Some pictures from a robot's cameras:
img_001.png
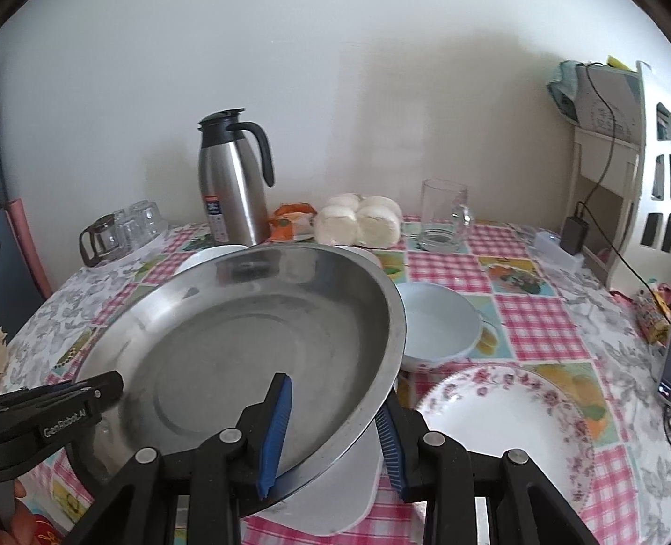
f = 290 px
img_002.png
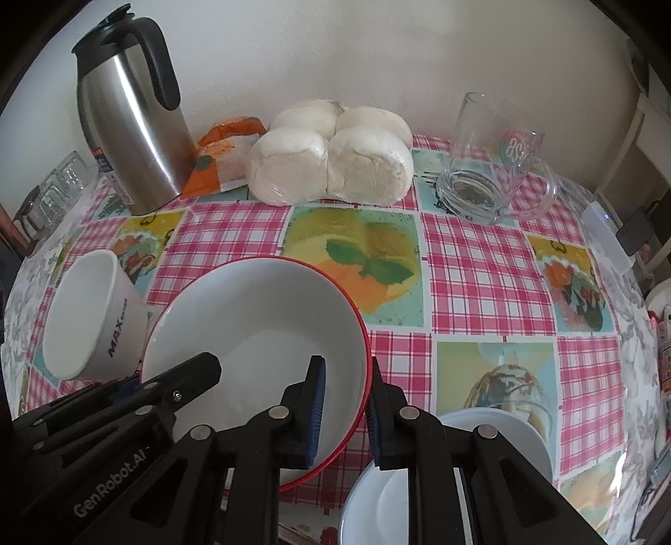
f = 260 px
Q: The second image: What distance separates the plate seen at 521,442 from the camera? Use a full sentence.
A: The plate seen at 521,442 appears at a camera distance of 9.3 centimetres.
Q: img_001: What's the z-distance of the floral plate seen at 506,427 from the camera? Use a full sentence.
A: The distance between the lens and the floral plate seen at 506,427 is 19.9 centimetres.
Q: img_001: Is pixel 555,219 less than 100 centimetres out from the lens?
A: Yes.
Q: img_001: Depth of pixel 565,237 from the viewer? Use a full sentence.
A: The distance between the lens and pixel 565,237 is 42.1 centimetres.
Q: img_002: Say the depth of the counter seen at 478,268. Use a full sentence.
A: The range from the camera to the counter seen at 478,268 is 19.8 centimetres.
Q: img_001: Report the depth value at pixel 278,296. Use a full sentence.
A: Pixel 278,296 appears at a camera distance of 22.6 centimetres.
